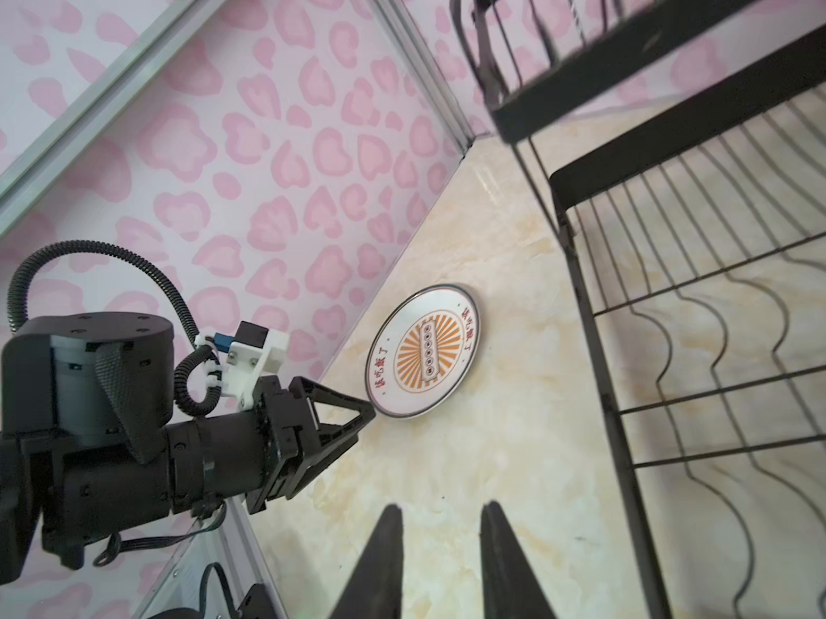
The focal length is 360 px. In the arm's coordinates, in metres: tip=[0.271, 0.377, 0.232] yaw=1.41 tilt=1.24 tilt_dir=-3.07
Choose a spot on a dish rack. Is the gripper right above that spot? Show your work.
Dish rack: pixel (751, 227)
Going straight down, the gripper lands at: (633, 599)
Gap right in the picture ≈ 0.173 m
Gap up in the picture ≈ 0.231 m
Picture right, in the arm's axes = (cos(yaw), sin(yaw)) = (cos(1.41), sin(1.41)) = (0.160, 0.987)
Picture up, in the arm's axes = (-sin(yaw), cos(yaw)) = (-0.987, 0.160)
Move = gap right * picture right + gap up * picture up = 0.173 * (0.160, 0.987) + 0.231 * (-0.987, 0.160) = (-0.200, 0.208) m
New position = tip + move = (0.271, 0.377) + (-0.200, 0.208) = (0.071, 0.585) m
Distance to move = sqrt((-0.200)^2 + 0.208^2) = 0.289 m
Lined up (within 0.02 m)? 0.289 >= 0.02, so no
